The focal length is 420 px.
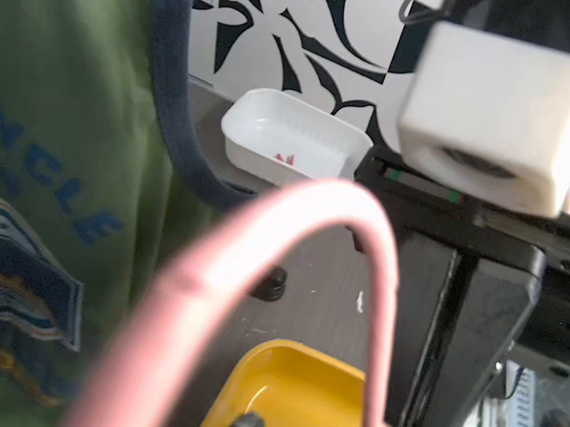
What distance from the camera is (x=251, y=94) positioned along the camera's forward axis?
0.780 metres

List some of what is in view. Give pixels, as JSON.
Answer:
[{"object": "pink wire", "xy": [237, 254]}]

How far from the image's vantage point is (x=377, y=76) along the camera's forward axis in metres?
0.760

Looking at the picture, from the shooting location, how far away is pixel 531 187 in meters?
0.068

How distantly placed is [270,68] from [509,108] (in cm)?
81.1

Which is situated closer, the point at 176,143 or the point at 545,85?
the point at 545,85

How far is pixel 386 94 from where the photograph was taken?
2.544 ft

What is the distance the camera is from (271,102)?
0.808m

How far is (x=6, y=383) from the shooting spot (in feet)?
1.377

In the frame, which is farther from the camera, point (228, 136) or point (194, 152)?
point (228, 136)

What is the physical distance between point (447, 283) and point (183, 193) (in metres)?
0.225

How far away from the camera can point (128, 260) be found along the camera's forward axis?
31.7cm

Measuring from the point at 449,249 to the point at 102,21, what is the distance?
18.7cm

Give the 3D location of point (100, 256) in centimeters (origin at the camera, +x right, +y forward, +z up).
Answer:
(-10.9, 30.5, -2.4)

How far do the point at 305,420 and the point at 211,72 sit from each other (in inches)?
25.15

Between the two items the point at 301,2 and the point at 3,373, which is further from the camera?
the point at 301,2

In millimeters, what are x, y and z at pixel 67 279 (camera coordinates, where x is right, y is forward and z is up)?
(-135, 325, -39)

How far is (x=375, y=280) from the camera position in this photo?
0.232 feet
